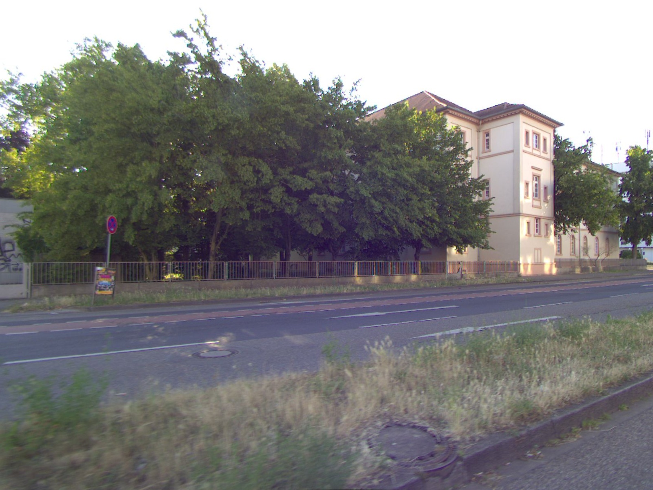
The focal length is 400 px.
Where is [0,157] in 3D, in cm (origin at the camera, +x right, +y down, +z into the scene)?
(-3126, -811, 4115)

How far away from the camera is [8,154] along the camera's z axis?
136 feet

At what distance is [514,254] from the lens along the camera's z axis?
30869mm

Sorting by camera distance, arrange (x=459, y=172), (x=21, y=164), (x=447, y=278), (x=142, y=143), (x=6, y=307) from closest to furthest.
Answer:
(x=6, y=307) → (x=142, y=143) → (x=447, y=278) → (x=459, y=172) → (x=21, y=164)

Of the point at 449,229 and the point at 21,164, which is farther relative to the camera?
the point at 21,164

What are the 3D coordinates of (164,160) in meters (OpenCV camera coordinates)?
(-6.81, -3.44, 17.57)

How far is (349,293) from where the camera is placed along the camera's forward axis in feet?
55.2

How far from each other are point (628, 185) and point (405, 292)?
156ft

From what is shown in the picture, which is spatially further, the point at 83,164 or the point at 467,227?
the point at 467,227

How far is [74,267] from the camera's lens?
18.5 m

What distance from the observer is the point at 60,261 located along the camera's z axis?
60.4 feet

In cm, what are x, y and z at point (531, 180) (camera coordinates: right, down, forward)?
(1724, -518, 3261)

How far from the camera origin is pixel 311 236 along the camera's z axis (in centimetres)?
2140

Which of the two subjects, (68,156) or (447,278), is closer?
(68,156)

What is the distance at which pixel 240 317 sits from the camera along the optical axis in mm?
9917

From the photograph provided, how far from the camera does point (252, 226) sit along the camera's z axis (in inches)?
845

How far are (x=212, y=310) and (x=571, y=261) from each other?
36565 mm

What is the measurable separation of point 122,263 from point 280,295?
1149 centimetres

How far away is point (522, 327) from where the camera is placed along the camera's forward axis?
5.58 metres

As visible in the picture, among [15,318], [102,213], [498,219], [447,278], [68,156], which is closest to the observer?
[15,318]

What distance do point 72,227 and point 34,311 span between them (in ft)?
22.7

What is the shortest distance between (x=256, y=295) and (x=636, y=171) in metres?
53.6

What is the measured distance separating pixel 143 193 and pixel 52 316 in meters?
5.66
